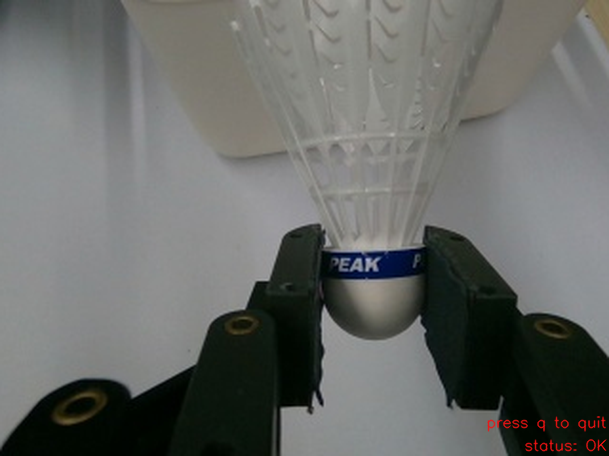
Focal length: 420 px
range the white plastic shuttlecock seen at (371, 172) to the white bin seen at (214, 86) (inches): 7
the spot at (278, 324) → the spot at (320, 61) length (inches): 2
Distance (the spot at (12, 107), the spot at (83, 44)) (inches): 3
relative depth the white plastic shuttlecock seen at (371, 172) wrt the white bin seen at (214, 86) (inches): -6
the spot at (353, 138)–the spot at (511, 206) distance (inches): 10
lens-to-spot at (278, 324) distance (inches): 3
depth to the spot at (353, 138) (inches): 3
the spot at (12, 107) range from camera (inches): 13
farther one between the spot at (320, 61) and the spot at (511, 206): spot at (511, 206)
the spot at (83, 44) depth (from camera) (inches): 14
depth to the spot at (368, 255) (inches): 3
